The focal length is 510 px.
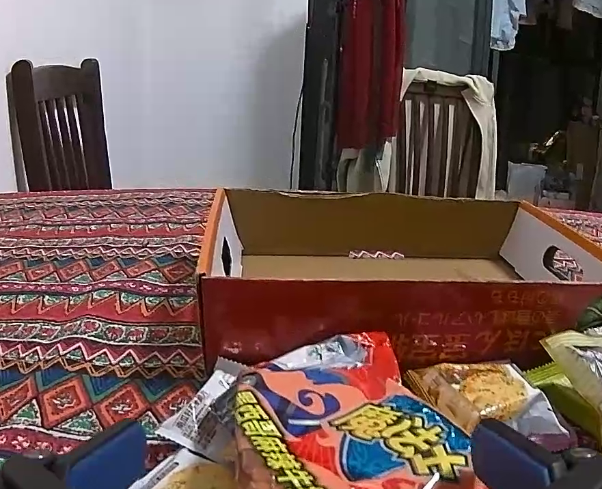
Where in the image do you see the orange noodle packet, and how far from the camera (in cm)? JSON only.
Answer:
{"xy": [352, 457], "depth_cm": 15.7}

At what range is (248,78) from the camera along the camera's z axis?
1.934m

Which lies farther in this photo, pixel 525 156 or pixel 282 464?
pixel 525 156

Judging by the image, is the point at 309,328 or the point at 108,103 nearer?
the point at 309,328

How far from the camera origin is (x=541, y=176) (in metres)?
3.711

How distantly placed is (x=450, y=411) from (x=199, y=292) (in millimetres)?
154

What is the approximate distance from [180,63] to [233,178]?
20.25 inches

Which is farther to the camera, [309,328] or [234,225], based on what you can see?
[234,225]

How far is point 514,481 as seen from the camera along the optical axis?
0.333 feet

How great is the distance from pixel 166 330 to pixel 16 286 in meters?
0.174

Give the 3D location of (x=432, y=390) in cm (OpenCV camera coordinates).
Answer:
(6.6, 7.2, 24.3)

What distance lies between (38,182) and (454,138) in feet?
4.478

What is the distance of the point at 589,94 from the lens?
3.577 meters

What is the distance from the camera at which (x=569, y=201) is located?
363.9cm

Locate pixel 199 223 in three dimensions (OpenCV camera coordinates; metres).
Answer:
(-0.123, -0.026, 0.616)

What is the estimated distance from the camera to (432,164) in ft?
5.759

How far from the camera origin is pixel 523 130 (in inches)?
143.41

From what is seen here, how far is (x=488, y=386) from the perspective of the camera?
0.764ft
